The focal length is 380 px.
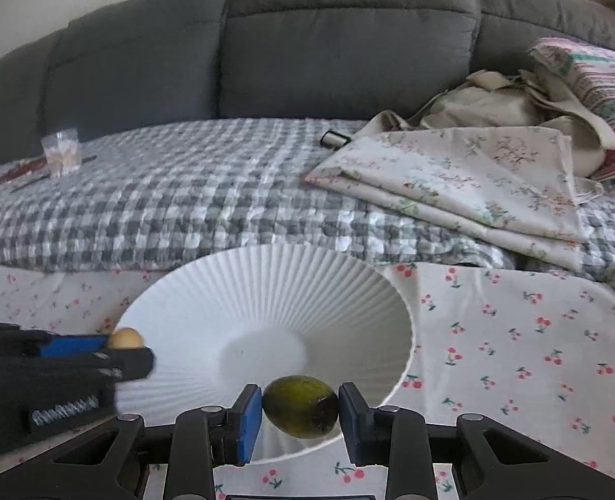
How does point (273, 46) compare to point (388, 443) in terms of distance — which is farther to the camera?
point (273, 46)

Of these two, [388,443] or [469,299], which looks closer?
[388,443]

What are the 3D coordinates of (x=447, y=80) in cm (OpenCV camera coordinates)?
(29.0, -36.5, 71.3)

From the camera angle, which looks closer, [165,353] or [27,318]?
[165,353]

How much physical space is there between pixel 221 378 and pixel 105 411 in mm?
127

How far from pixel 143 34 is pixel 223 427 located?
1063mm

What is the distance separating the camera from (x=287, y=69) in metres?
0.784

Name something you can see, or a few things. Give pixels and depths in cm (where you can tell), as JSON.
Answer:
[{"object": "cherry-print cloth", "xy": [531, 346], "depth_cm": 25.8}, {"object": "small clear bag", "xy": [61, 151]}, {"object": "dark grey sofa", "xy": [327, 39], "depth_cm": 75.2}, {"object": "green oval fruit", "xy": [301, 406], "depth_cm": 12.6}, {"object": "grey checked blanket", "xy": [178, 208], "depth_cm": 41.0}, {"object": "tan fruit", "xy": [126, 338], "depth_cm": 19.8}]

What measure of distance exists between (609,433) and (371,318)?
19.7cm

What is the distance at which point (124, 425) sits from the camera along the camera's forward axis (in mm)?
79

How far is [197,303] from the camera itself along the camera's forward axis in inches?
12.18

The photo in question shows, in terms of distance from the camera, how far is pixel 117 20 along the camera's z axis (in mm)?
855

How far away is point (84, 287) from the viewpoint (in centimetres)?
38.3

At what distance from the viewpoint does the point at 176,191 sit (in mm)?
429

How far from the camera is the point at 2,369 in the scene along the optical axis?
110 mm

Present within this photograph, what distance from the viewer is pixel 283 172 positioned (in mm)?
462

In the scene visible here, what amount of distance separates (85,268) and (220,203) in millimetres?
181

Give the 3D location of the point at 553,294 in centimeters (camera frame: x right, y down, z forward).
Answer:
(22.1, 3.3, 29.1)
